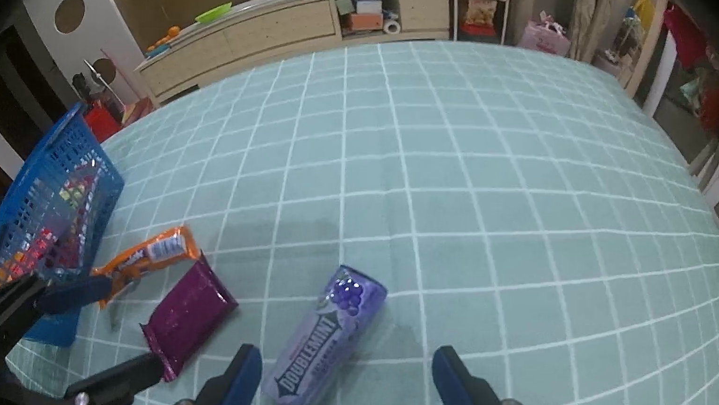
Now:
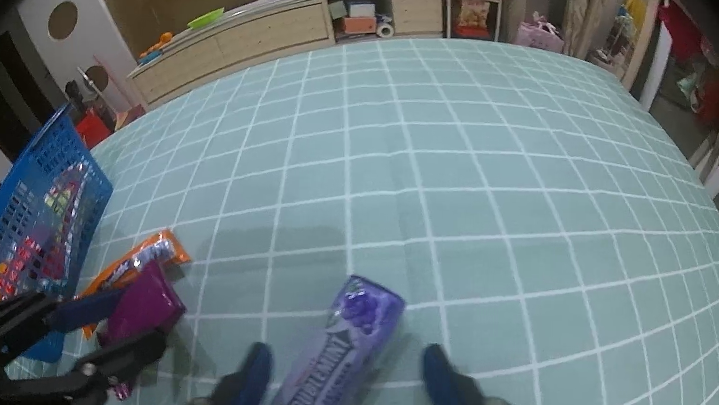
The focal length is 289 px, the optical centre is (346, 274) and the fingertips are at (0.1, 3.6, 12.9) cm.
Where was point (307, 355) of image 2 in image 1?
[300, 333]
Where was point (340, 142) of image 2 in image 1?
[338, 144]
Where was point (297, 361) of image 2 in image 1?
[291, 339]
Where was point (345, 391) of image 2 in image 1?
[332, 364]
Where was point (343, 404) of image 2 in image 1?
[330, 376]
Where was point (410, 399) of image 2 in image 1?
[391, 375]
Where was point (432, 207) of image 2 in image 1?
[417, 206]
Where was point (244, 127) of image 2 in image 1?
[249, 128]
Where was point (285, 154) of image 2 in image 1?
[287, 155]
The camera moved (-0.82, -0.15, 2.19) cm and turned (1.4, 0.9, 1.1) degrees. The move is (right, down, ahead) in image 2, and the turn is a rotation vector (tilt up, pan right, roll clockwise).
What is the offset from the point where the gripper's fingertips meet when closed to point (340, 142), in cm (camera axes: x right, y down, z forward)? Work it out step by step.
In image 1: (338, 144)
Lens distortion: too large to triangulate
Depth ≈ 21.4 cm
Right of the camera ≈ -0.5 cm
Down from the camera ≈ -10.5 cm
Offset = (right, down, depth) − fingertips = (-0.5, -10.5, 21.4) − (0.1, 3.6, 12.9) = (-0.6, -14.1, 8.5) cm
Would the fingertips close on that exact spot? no
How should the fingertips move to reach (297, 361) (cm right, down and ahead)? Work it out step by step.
In image 1: (291, 339)
Lens distortion: too large to triangulate
Depth ≈ 12.2 cm
Right of the camera ≈ -2.2 cm
Down from the camera ≈ 3.9 cm
Offset = (right, down, depth) − fingertips = (-2.2, 3.9, 12.2) − (0.1, 3.6, 12.9) = (-2.3, 0.3, -0.7) cm
Would the fingertips close on that exact spot? maybe
